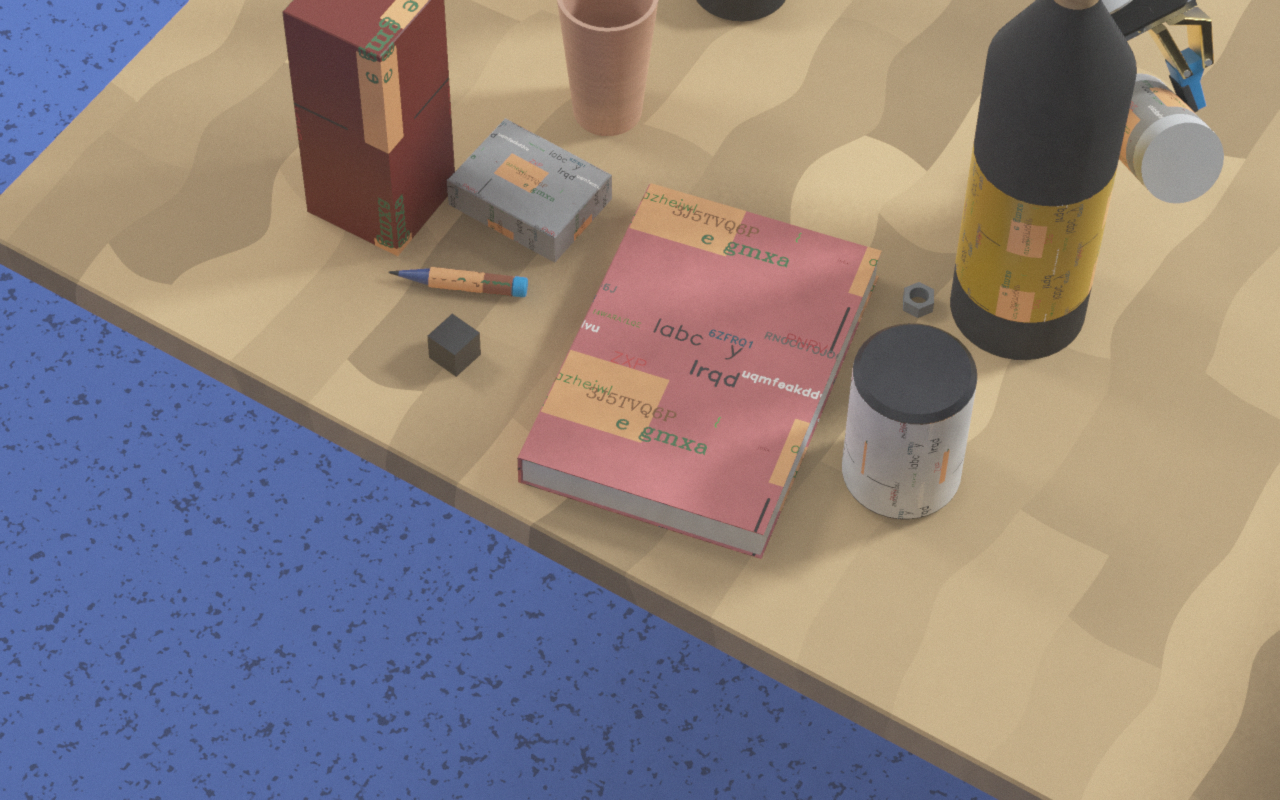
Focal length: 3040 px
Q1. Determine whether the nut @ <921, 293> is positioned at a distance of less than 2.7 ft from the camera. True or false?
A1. False

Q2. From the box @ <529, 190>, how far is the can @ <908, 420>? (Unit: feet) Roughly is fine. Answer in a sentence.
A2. As the crow flies, the box @ <529, 190> to the can @ <908, 420> is 1 ft.

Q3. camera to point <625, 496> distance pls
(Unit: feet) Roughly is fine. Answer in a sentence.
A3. Point <625, 496> sits 6 ft from the camera.

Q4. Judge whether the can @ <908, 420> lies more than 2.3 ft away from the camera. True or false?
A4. True

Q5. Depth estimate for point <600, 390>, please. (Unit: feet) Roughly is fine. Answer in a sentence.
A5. The camera depth at point <600, 390> is 6 ft.

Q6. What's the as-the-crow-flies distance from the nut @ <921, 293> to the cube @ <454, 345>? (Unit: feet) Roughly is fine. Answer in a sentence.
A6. The real-world distance between the nut @ <921, 293> and the cube @ <454, 345> is approximately 1 ft.

